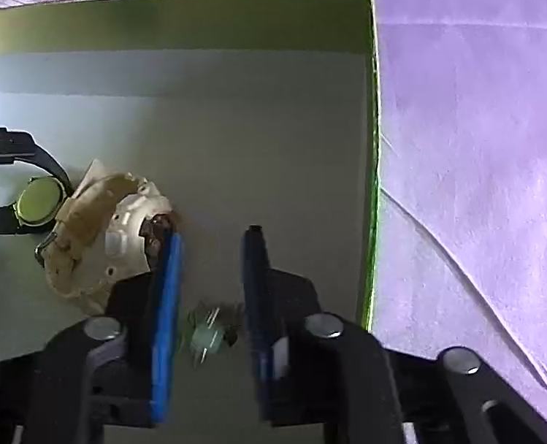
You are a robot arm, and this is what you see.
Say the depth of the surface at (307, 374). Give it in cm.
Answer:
7.8 centimetres
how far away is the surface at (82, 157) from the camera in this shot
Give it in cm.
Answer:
23.1 centimetres
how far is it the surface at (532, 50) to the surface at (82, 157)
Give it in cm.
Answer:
28.5 centimetres
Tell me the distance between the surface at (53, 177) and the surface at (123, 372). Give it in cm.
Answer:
17.9 centimetres
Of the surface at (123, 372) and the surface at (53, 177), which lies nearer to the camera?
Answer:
the surface at (123, 372)
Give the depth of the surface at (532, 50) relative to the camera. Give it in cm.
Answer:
24.1 centimetres
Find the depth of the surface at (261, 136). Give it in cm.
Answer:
22.5 centimetres
